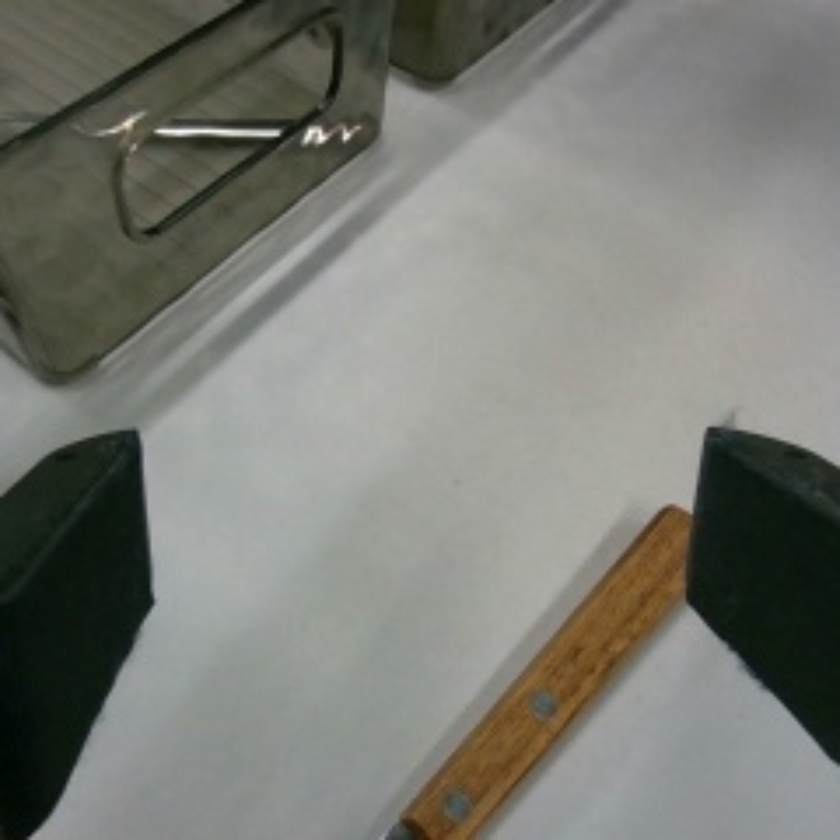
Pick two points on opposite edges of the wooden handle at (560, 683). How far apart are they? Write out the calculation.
True size ≈ 1.4 cm
Edges: (533, 659), (586, 705)
Size in pixels = sqrt((586 - 533)^2 + (705 - 659)^2) = 70 px
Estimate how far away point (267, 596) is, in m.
0.181
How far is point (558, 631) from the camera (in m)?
0.171
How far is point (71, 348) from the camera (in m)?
0.199
